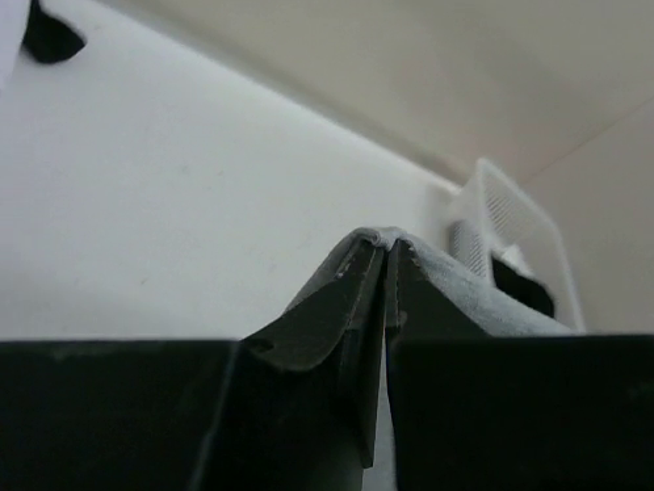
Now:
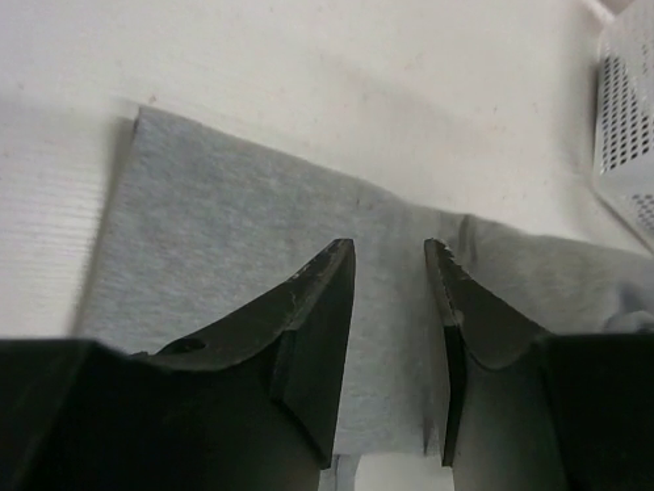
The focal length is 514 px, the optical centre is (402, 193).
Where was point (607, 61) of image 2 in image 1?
[456, 223]
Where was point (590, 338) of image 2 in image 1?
on the gripper
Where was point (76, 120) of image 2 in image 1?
[100, 292]
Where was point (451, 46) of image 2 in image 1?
[329, 228]
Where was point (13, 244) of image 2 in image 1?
hidden
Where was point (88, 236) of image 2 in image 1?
hidden
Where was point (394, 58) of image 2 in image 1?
[289, 240]
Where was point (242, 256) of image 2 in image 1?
hidden
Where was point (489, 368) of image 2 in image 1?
on the gripper
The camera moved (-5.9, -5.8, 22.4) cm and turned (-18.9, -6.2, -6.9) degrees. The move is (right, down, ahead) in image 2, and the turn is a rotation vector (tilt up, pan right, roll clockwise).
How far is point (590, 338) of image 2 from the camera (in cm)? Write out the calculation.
In image 1: it moves with the camera, so can't triangulate
Depth by eye ≈ 3.3 cm
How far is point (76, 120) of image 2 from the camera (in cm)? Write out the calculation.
In image 1: (100, 292)
Lens distortion: small
Without the rotation = (100, 292) rotated by (18.9, 6.2, 6.9) degrees = (171, 88)
Parallax in x = 171 - 76 = 95 px
Pixels from centre = 171 - 402 = -231 px
Depth = (focal length × move right - pixels from centre × move ahead) / parallax = (514 × (-5.9) - (-231) × 22.4) / 95 = (-3032.6 - (-5174.4)) / 95 = 2141.8 / 95 = 22.5 cm
